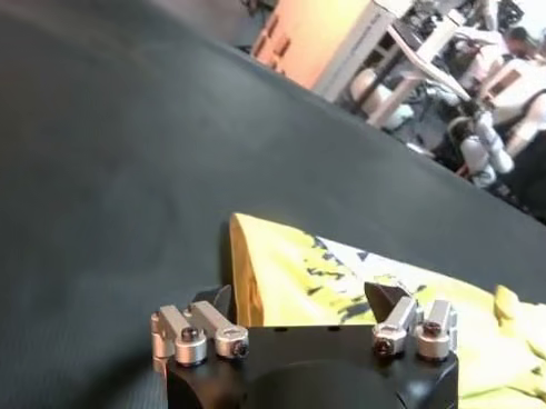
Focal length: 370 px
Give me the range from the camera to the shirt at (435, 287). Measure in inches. 15.5 in
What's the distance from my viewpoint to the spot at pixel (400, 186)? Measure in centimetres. 54.8 cm
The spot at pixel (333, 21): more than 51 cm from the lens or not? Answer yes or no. Yes
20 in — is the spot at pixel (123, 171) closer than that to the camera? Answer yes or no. Yes
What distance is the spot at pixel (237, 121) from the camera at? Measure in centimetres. 41.5 cm
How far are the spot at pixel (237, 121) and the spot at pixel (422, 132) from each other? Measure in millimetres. 3713 mm
